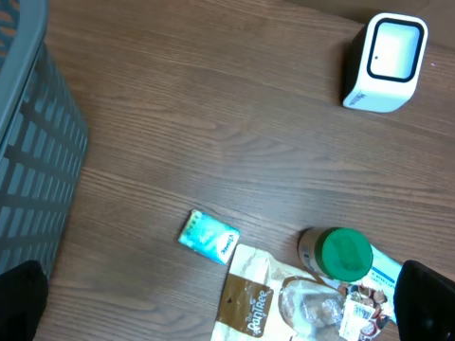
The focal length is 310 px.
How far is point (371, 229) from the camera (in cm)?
46.9
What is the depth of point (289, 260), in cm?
45.5
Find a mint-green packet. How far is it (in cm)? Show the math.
Location: (209, 236)
Edge pixels: (185, 225), (233, 249)
Size in pixels = √((233 − 185)² + (249 − 225)²) = 54 px
Real size ≈ 7.4 cm
Distance = focal length × real size ÷ size in pixels = 310 × 7.4 ÷ 54 = 42.5 cm
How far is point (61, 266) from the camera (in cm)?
43.6
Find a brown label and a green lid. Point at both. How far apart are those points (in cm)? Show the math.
Brown label: pixel (246, 297), depth ≈ 42.2 cm
Green lid: pixel (344, 251), depth ≈ 37.7 cm
Difference in the image plane ≈ 13.6 cm
Depth difference = 42.2 − 37.7 = 4.5 cm
Straight-line distance = √(difference in the image plane² + depth difference²) = √(13.6² + 4.5²) = 14.3 cm
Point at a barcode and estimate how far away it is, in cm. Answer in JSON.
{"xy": [360, 312], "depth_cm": 40.5}
